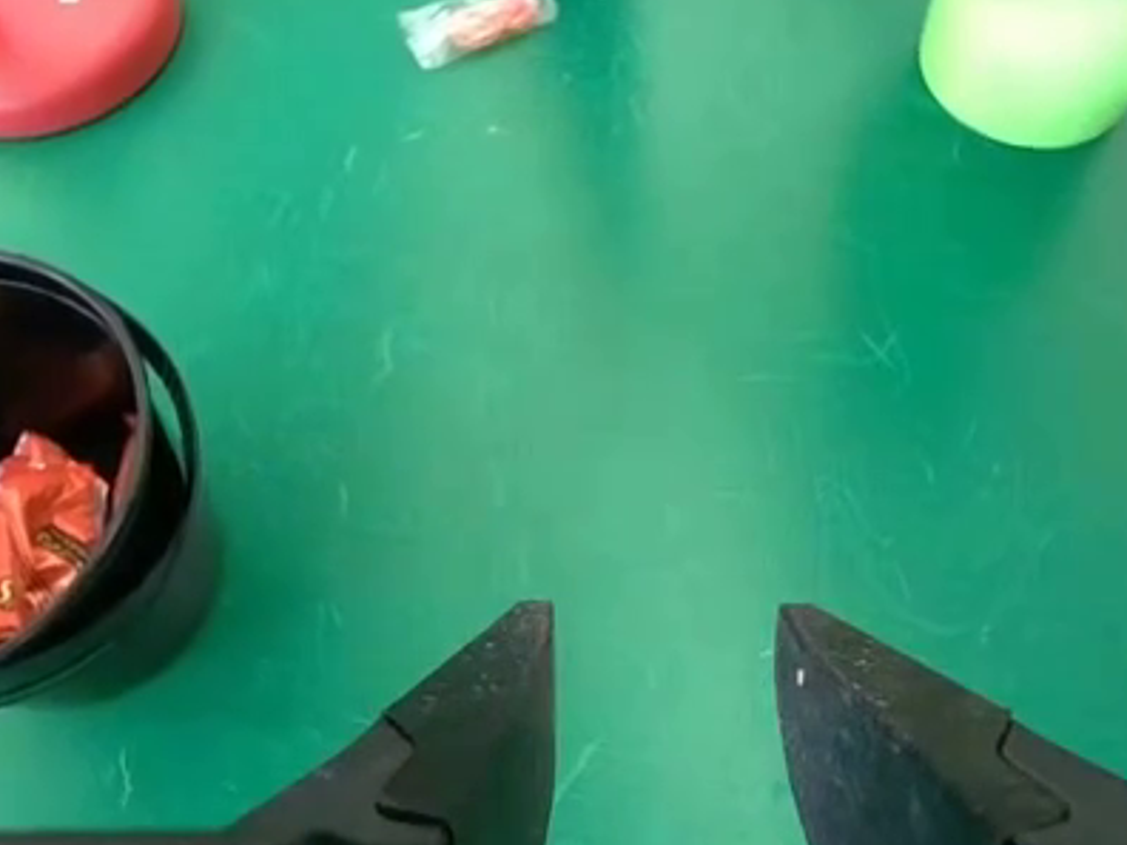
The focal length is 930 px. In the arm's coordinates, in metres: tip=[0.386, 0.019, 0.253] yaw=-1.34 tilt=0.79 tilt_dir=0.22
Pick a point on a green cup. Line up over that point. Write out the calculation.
Green cup: pixel (1054, 35)
Going straight down, the gripper lands at: (615, 827)
Error right in the image ~ 0.194 m
Error up in the image ~ 0.315 m
Image right, in the arm's axes = (cos(yaw), sin(yaw)) = (cos(-1.34), sin(-1.34)) = (0.229, -0.973)
Image up, in the arm's axes = (-sin(yaw), cos(yaw)) = (0.973, 0.229)
Move = error right * image right + error up * image up = 0.194 * (0.229, -0.973) + 0.315 * (0.973, 0.229) = (0.351, -0.117) m
Target = tip + move = (0.386, 0.019) + (0.351, -0.117) = (0.737, -0.098) m
Length of the move = sqrt(0.351**2 + (-0.117)**2) = 0.370 m
Lined up to begin with (within 0.02 m)? 0.370 >= 0.02, so no
